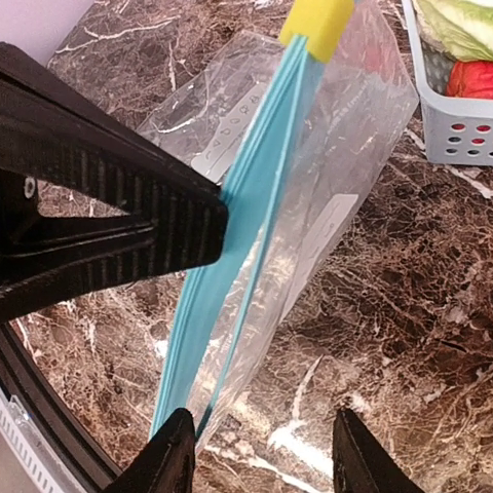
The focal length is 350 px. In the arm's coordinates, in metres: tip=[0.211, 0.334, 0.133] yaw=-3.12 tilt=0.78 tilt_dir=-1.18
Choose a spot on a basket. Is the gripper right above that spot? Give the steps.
Basket: pixel (471, 133)
Spot straight below the gripper: (331, 379)
Offset right in the picture ~ 0.096 m
Offset up in the picture ~ 0.129 m
Picture right, in the arm's axes = (cos(yaw), sin(yaw)) = (cos(-3.12), sin(-3.12)) = (-1.000, -0.022)
Picture up, in the arm's axes = (-sin(yaw), cos(yaw)) = (0.022, -1.000)
Move = offset right * picture right + offset up * picture up = 0.096 * (-1.000, -0.022) + 0.129 * (0.022, -1.000) = (-0.093, -0.131) m
New position = tip + move = (0.211, 0.334) + (-0.093, -0.131) = (0.118, 0.203) m
Distance to move = sqrt((-0.093)**2 + (-0.131)**2) = 0.161 m
Lined up (within 0.02 m)? 0.161 >= 0.02, so no
